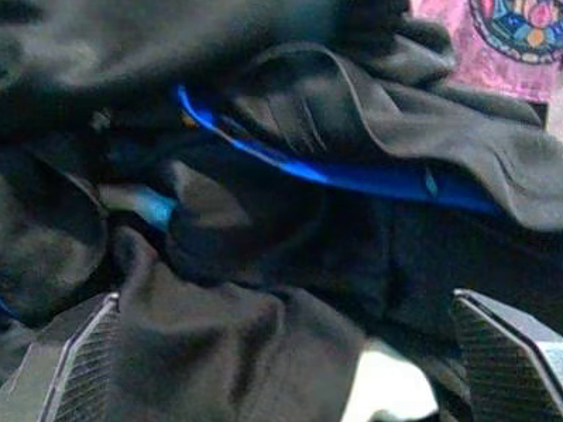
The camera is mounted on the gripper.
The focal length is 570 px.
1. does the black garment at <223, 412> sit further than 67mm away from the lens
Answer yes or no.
yes
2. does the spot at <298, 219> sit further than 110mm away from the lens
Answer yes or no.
yes
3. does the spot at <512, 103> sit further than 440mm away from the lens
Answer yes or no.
no
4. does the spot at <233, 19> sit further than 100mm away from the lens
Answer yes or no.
yes
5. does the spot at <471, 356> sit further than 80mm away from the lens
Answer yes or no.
yes
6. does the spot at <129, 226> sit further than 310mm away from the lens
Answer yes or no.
no
